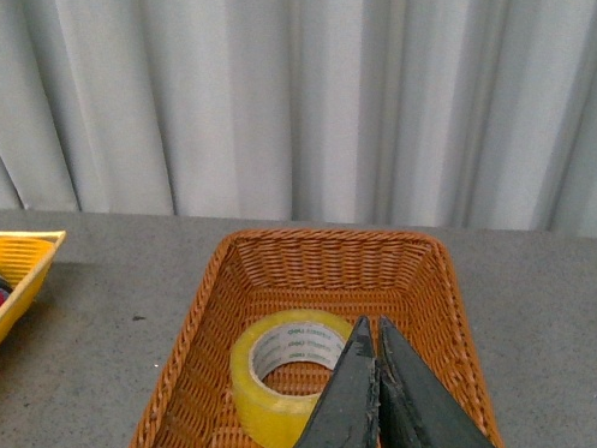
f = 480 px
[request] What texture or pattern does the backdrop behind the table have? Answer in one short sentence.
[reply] It is pale grey with vertical folds or panels, like a curtain.
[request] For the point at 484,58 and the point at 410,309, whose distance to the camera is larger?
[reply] point at 484,58
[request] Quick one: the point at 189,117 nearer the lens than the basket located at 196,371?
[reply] No
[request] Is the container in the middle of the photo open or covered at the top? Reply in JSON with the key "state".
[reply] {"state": "open"}
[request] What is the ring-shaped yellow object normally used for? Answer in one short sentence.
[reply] It looks like a roll of tape, which is normally used for sticking or sealing things.
